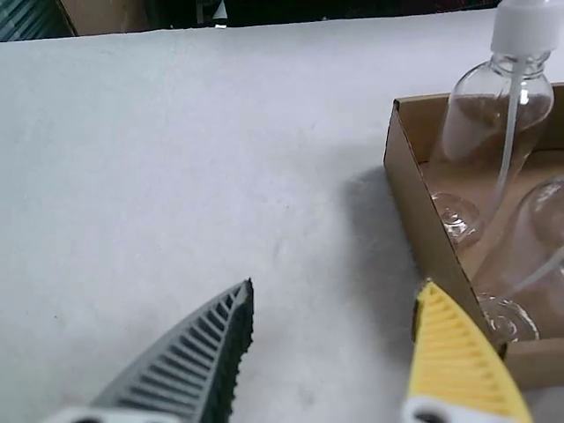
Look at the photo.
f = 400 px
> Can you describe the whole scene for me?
A pale tabletop fills most of the view, with an open cardboard box holding clear bottles on the right side. Two ribbed gripper fingers, one dark and one yellow, reach in from the bottom. The area beyond the table's far edge is mostly dark.
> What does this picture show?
It shows a gripper's two fingers over a whitish table beside a cardboard box with clear bottles in it.
> Estimate the distance between the camera and the topped bottle seen at [489, 115]. No need to be exact. Tell me briefly.
Approximately 18 centimeters.
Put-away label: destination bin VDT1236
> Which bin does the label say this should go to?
The label says it should go to bin VDT1236.
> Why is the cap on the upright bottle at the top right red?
It's white, not red.
> Depth of the point at [144, 249] from the viewer? No need to be exact. Tell me briefly.
27 centimeters from the camera.
